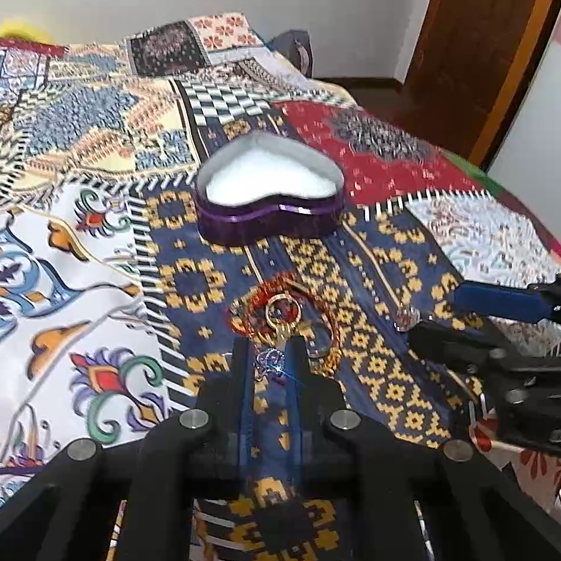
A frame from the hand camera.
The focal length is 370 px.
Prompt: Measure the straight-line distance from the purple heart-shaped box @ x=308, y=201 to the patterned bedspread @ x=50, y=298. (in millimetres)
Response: 164 mm

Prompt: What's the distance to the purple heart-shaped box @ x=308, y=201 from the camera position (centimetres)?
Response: 22.3 cm

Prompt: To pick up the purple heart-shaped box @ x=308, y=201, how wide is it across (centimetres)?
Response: 10.1 cm

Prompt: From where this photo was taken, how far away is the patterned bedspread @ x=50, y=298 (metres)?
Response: 0.179 m

